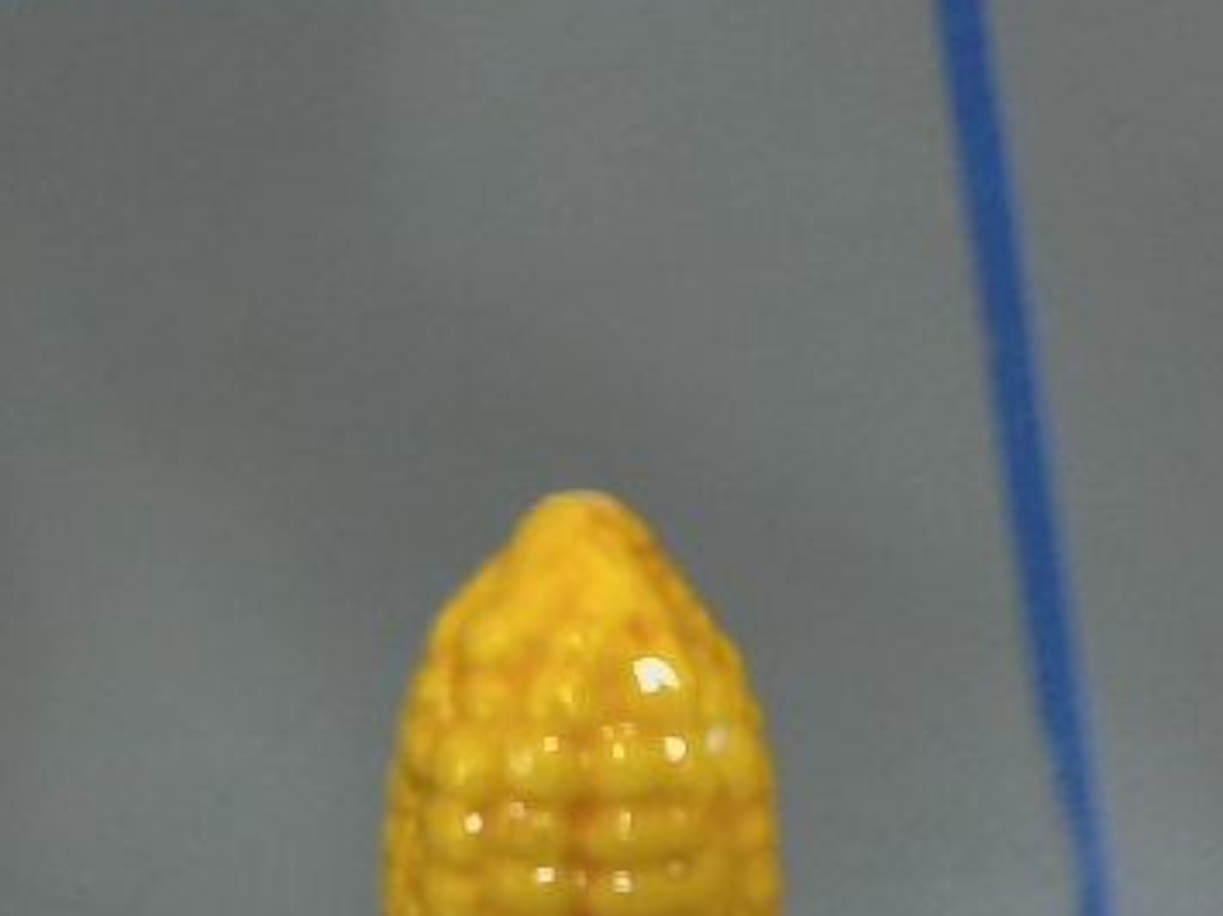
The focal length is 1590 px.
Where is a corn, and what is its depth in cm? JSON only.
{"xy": [577, 841], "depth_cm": 13.1}
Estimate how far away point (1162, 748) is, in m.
0.343
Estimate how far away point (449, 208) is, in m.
0.327
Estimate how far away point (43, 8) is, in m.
0.323
